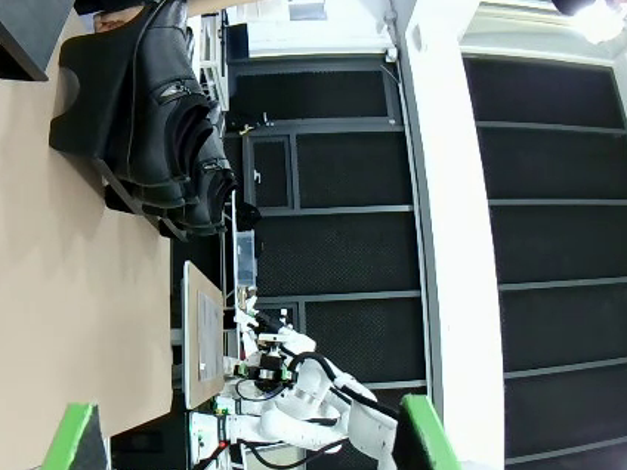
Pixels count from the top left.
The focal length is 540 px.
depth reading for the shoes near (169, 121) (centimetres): 62
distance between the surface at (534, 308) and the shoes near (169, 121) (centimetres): 433
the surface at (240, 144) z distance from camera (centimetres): 508
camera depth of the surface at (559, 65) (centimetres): 489
